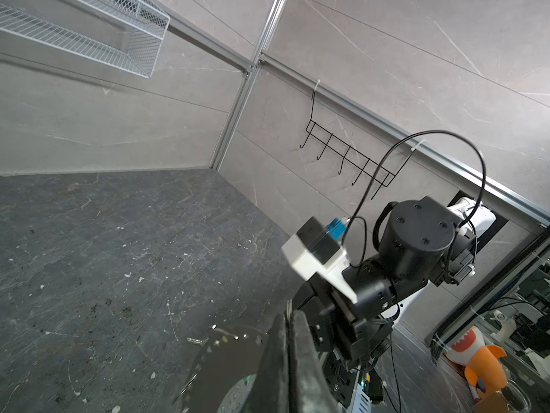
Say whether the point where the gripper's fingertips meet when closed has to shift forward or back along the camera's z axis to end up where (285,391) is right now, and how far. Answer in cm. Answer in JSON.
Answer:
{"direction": "back", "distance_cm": 3.4}

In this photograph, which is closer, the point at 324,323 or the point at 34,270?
the point at 324,323

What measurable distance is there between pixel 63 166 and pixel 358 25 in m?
0.913

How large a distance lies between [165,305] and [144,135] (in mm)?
505

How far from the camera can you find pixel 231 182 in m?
1.050

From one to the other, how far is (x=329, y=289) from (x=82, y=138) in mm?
693

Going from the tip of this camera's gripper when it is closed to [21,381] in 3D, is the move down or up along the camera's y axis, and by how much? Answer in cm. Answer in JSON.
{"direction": "down", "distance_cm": 14.8}

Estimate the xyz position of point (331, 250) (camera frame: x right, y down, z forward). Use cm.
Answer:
(5.3, 3.7, 21.1)

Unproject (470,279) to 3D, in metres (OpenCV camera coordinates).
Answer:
(0.568, 0.197, 0.640)

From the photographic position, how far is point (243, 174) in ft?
3.316

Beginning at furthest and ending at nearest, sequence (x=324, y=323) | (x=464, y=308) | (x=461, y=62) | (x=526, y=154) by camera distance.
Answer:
(x=464, y=308) > (x=461, y=62) > (x=526, y=154) > (x=324, y=323)

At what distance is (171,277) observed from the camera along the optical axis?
50.7 centimetres

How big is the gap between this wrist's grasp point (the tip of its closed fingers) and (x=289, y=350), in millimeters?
21

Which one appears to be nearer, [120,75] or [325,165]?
[120,75]

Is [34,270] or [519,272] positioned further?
[519,272]

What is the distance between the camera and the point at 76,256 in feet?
1.482

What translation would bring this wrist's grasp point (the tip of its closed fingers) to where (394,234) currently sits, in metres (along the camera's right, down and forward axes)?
(0.115, -0.020, 0.129)

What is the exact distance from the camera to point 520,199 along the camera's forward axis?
544 millimetres

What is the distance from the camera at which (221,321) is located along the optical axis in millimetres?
480

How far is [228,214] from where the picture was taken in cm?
78.8

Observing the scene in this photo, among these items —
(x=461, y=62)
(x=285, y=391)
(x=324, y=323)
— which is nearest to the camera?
(x=285, y=391)

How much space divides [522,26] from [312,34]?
56.7 centimetres

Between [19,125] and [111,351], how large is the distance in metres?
0.484

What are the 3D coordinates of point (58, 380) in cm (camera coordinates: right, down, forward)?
(-27.1, 20.4, 32.0)

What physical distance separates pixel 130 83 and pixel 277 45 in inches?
20.51

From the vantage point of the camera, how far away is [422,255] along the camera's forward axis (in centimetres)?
21.4

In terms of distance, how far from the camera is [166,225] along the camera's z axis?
0.618 metres
